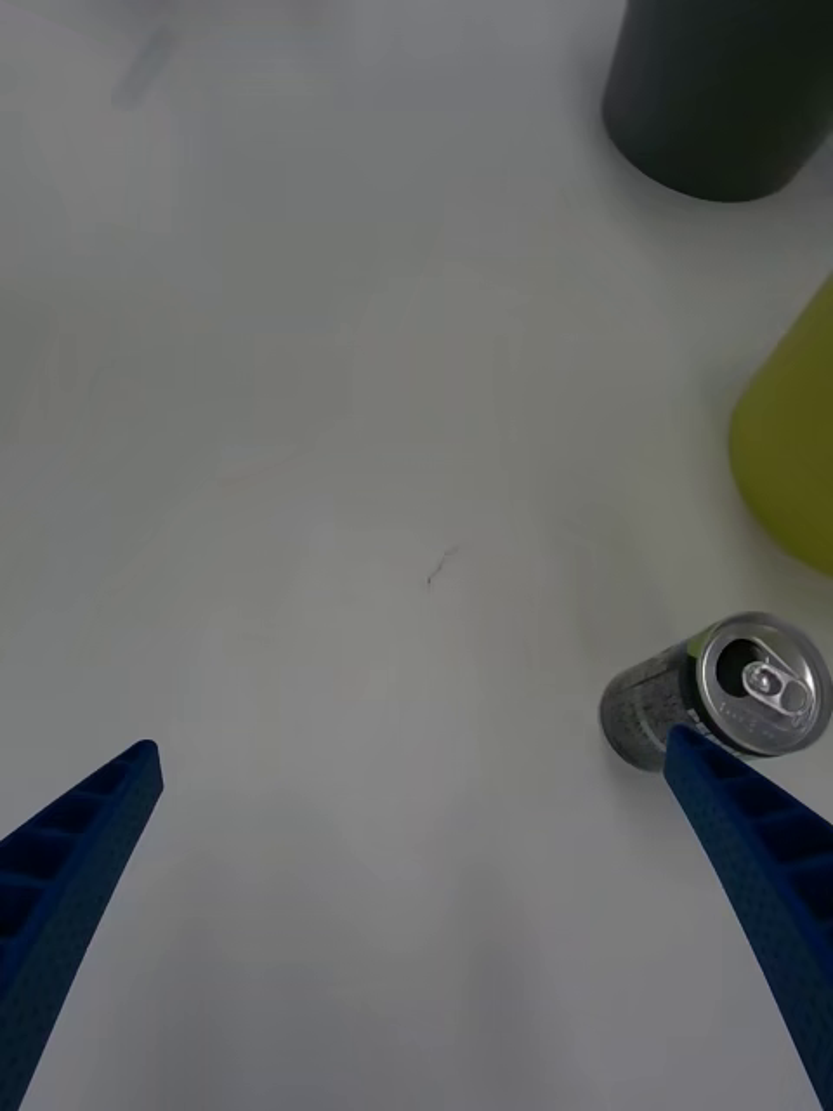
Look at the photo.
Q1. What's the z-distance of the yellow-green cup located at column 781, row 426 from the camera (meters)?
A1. 0.347 metres

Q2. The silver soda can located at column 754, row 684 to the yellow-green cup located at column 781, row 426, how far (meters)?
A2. 0.166 metres

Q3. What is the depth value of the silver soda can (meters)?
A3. 0.246 metres

